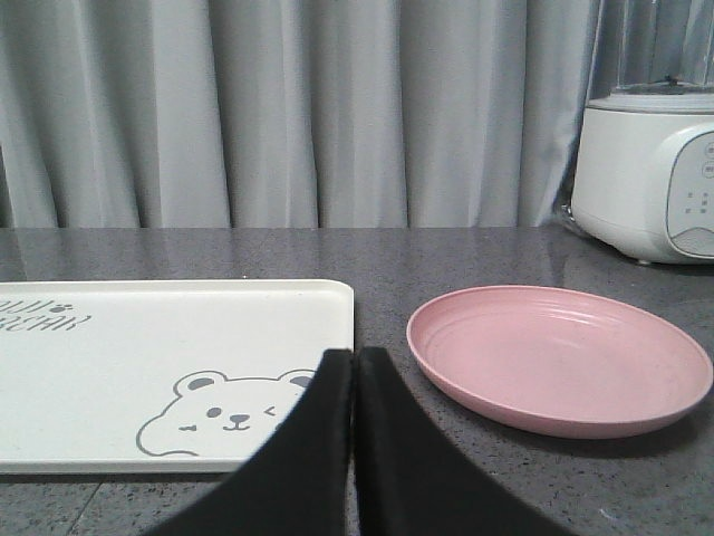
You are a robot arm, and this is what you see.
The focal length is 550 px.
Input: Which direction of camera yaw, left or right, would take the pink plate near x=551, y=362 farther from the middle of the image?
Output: Left
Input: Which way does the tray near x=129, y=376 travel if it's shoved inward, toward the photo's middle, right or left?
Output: Right
